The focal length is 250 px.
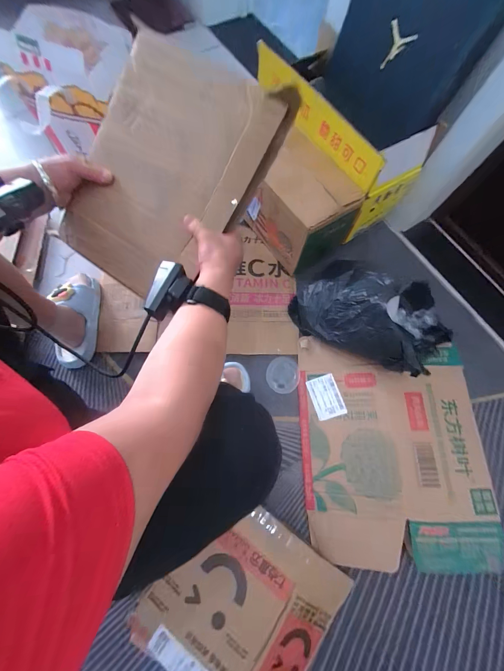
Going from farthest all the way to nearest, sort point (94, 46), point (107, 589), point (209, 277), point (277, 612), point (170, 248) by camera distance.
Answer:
point (94, 46) → point (277, 612) → point (170, 248) → point (209, 277) → point (107, 589)

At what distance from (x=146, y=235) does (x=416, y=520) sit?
734mm

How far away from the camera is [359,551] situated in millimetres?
524

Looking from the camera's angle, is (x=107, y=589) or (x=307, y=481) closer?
(x=107, y=589)

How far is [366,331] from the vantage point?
21.42 inches

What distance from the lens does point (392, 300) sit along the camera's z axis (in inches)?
22.29

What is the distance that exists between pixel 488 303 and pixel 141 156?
3.394 ft

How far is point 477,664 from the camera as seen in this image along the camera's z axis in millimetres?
513

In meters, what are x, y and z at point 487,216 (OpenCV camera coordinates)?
(0.688, -0.349, 0.743)

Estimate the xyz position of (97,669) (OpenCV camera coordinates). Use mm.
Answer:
(-300, 650, 494)

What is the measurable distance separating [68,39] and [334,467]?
1.24m

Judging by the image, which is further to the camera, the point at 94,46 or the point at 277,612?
the point at 94,46

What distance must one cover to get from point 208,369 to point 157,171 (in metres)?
0.31

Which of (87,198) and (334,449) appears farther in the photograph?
(334,449)

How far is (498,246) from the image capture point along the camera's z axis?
76.4 cm

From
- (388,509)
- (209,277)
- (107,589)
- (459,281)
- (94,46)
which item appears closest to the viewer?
(107,589)

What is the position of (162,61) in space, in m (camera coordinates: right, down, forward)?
(-0.121, -0.370, 0.343)

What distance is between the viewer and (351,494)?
55.9 cm

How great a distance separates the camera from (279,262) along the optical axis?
0.76 m

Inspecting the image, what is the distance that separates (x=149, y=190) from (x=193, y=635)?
2.486 ft

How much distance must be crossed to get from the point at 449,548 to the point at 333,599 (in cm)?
25.3

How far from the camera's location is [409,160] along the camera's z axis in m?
0.62

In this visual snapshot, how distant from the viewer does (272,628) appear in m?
0.47
